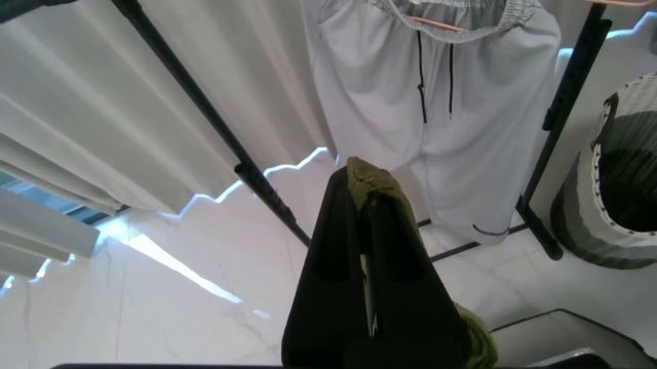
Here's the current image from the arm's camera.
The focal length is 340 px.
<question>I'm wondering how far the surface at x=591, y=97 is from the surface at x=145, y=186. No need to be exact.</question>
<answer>6 feet</answer>
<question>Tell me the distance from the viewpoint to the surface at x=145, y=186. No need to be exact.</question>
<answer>5 feet</answer>
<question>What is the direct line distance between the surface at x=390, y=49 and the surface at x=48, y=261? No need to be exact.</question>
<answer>6 feet</answer>
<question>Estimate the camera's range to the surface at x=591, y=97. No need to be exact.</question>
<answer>5 feet</answer>
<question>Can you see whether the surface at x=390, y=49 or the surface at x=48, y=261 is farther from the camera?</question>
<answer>the surface at x=48, y=261</answer>
